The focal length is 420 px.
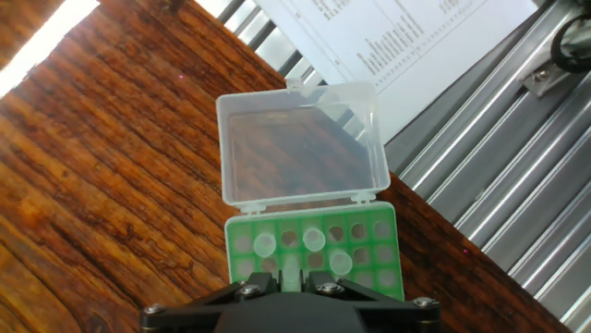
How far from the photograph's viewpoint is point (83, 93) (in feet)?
1.377

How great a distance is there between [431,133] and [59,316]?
1.403 ft

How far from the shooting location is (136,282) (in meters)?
0.430

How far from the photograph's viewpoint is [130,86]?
421 millimetres

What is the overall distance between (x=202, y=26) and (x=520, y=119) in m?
0.343

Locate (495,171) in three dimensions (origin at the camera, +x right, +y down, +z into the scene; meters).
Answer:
(0.208, 0.010, 0.442)

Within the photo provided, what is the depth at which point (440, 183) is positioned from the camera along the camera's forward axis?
440 mm

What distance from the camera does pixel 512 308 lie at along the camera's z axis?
1.467ft

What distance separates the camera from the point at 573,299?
45.2 centimetres

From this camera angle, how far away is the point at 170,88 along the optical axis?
42.3cm

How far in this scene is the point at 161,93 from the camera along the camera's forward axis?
1.386 ft

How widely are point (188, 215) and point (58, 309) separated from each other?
0.164 metres

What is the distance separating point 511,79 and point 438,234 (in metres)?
0.179

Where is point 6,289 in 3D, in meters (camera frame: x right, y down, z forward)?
(-0.298, 0.130, 0.424)

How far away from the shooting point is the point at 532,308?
17.64 inches

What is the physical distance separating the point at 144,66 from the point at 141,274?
0.211 meters

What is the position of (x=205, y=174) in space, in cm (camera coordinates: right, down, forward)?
(-9.5, 1.2, 42.8)

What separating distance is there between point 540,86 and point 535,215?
13.5 centimetres
